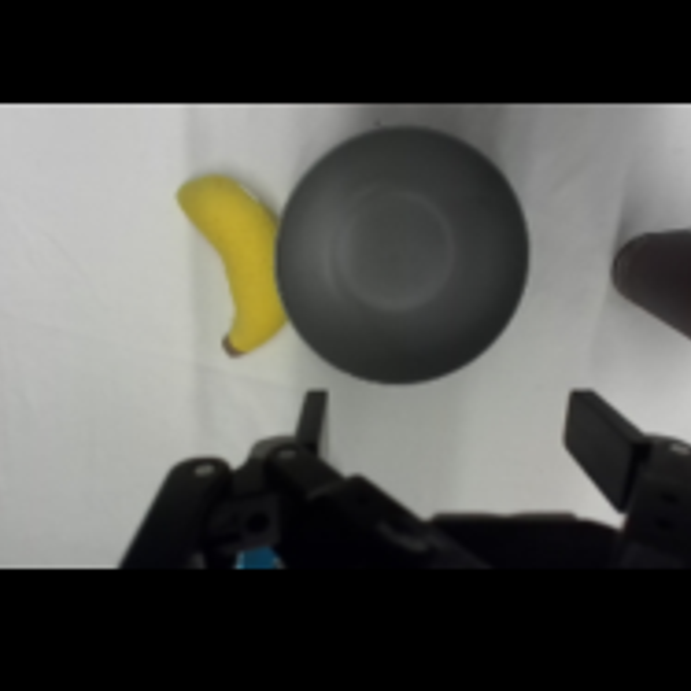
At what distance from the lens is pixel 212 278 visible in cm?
37.5

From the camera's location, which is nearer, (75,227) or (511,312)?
(511,312)

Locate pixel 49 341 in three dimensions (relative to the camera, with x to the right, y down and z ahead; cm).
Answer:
(-25.3, -0.3, 40.0)

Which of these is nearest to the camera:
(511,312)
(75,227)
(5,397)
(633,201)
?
(511,312)

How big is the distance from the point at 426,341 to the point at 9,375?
1.199ft

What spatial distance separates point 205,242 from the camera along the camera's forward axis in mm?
368

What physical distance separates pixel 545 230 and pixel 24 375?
1.511ft

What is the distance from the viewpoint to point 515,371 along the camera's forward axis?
381 millimetres

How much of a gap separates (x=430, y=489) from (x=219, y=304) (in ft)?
0.833

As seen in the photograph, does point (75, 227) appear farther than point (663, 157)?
Yes

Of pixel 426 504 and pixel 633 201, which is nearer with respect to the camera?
pixel 633 201

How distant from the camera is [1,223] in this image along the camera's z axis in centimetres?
37.5

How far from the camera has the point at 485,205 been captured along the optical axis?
0.315m

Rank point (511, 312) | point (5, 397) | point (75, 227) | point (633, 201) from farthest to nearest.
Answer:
point (5, 397) → point (75, 227) → point (633, 201) → point (511, 312)

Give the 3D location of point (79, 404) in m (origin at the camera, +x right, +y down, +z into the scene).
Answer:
(-0.237, 0.053, 0.415)

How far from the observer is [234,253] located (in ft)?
1.078

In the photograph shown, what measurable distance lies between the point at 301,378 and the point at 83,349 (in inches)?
7.45

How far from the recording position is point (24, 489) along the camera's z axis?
17.45 inches

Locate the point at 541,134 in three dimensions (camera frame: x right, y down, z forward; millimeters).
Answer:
(148, -160, 328)

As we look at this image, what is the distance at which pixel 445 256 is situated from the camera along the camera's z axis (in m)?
0.354

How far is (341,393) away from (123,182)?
0.244m

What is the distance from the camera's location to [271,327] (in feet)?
1.154

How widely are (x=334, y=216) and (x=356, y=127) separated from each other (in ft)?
0.223
